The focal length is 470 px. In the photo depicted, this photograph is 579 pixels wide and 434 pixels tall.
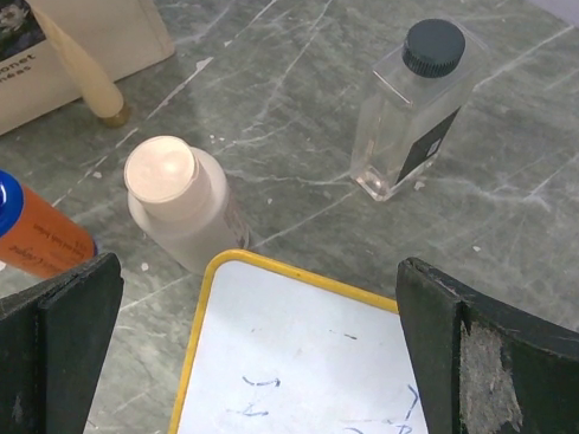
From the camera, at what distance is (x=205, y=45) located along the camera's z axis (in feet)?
1.67

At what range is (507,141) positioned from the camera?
0.45 metres

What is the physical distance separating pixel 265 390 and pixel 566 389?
0.829 feet

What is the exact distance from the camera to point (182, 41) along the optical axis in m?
0.51

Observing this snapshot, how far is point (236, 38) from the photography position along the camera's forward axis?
51.1 cm

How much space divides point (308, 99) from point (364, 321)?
0.28 meters

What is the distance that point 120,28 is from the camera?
467mm

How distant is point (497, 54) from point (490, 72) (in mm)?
25

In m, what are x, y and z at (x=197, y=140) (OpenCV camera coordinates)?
(-0.094, -0.078, 0.470)

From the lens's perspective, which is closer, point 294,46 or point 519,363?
point 519,363

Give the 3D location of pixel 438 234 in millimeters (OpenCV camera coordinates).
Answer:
(134, 16, 424)

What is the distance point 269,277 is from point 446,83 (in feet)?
0.53

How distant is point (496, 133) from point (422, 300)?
0.39 m

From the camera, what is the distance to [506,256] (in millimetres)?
415

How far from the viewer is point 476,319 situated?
0.302 feet

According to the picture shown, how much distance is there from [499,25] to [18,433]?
0.55 m

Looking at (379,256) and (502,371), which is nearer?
(502,371)

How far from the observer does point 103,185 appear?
45.8cm

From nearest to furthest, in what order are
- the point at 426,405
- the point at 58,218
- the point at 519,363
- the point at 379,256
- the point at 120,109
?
the point at 519,363 → the point at 426,405 → the point at 58,218 → the point at 379,256 → the point at 120,109

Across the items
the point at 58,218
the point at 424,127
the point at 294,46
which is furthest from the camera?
the point at 294,46

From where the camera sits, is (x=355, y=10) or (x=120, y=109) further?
(x=355, y=10)

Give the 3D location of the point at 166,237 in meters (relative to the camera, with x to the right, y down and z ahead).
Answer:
(-0.083, 0.014, 0.313)

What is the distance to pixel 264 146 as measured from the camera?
46.4 centimetres
